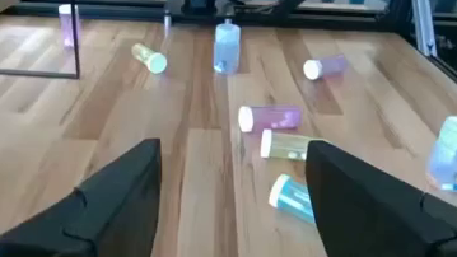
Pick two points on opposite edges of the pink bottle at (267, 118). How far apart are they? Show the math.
True size ≈ 6.5 cm
Edges: (238, 118), (299, 118)
Size in the image = 299 − 238 = 61 px
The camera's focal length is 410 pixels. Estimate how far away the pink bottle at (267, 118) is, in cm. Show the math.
Distance = focal length × true size / size in the image = 410 × 6.5 / 61 = 43.7 cm
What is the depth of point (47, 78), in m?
0.52
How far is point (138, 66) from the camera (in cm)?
56.1
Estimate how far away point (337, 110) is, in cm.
47.6
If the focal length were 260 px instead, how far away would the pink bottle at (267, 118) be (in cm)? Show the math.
Distance = focal length × true size / size in the image = 260 × 6.5 / 61 = 27.7 cm
